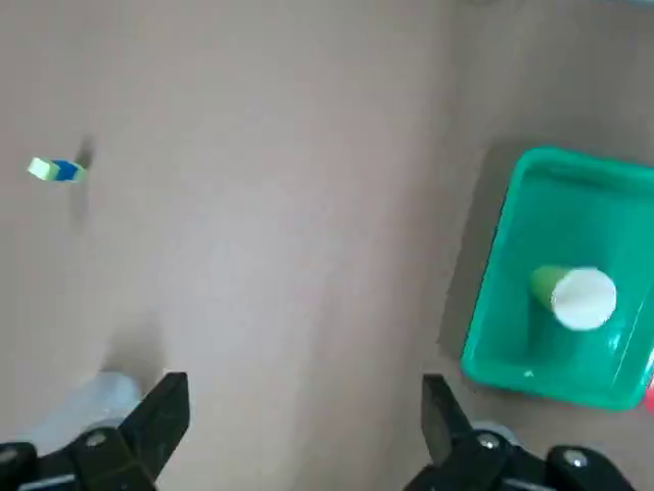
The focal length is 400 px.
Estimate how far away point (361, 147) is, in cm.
54.7
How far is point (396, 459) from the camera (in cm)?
61.6
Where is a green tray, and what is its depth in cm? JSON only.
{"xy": [551, 376], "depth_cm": 57.7}
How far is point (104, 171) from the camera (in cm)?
56.8
